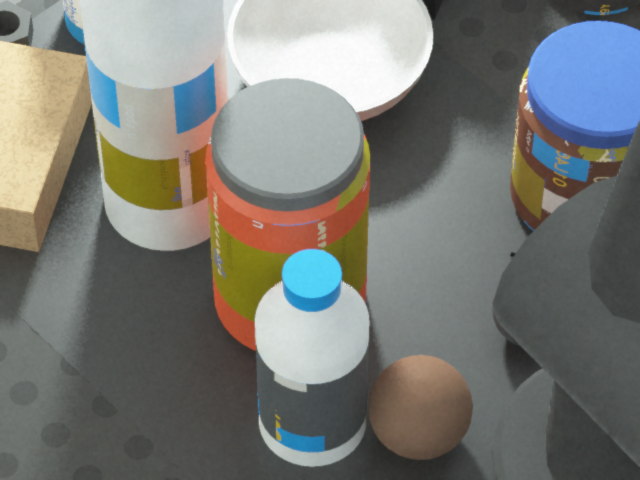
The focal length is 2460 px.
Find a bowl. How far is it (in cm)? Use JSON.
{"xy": [335, 46], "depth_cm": 151.8}
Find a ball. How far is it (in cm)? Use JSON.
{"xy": [420, 407], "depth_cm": 131.1}
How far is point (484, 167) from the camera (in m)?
1.469
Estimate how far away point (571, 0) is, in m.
1.526
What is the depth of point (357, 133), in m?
1.289
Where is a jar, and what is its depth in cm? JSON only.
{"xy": [574, 115], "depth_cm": 135.0}
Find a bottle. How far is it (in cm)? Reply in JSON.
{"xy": [312, 362], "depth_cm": 126.8}
